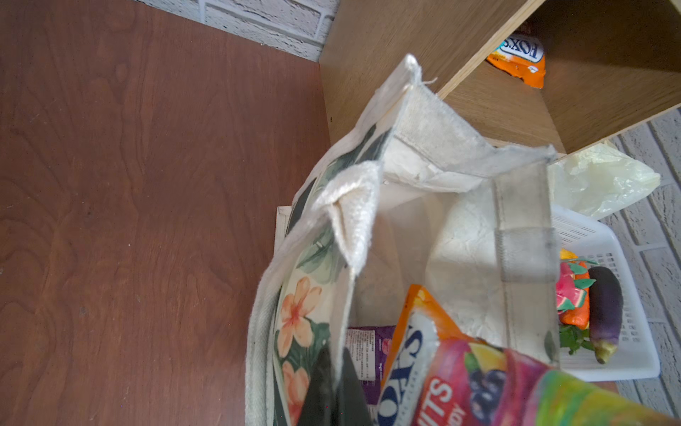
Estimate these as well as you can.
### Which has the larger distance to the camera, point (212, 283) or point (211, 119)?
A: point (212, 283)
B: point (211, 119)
B

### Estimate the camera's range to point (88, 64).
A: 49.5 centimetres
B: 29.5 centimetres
B

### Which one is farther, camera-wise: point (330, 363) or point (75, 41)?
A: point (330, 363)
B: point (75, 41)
B

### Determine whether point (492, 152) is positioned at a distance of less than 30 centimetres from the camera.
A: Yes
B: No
A

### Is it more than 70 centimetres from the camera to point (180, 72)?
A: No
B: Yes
A

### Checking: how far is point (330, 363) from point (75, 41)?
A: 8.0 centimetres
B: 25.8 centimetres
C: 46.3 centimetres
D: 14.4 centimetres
C

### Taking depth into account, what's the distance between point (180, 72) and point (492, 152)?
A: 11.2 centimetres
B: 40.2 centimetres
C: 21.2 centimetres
B

